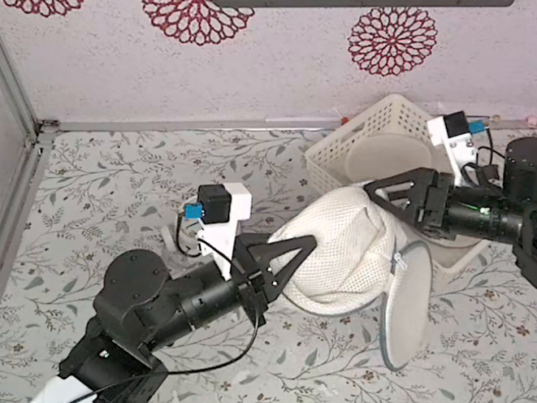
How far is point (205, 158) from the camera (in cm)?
118.9
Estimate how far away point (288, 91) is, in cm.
123.8
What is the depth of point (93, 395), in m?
0.537
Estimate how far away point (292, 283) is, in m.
0.660
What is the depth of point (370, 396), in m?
0.886
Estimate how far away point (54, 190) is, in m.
1.137
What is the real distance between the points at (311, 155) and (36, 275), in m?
0.513
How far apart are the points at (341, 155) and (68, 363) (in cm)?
70.4
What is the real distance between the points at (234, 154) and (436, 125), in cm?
55.2
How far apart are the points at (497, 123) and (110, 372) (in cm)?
97.7
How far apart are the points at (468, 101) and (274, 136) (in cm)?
41.8
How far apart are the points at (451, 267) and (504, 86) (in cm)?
49.6
